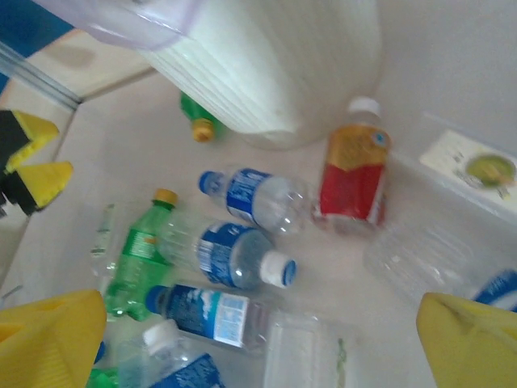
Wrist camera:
xyz of the blue-labelled bottle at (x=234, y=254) relative to the camera, in inches, axes x right, y down, z forward. -0.8, 2.2, 11.5
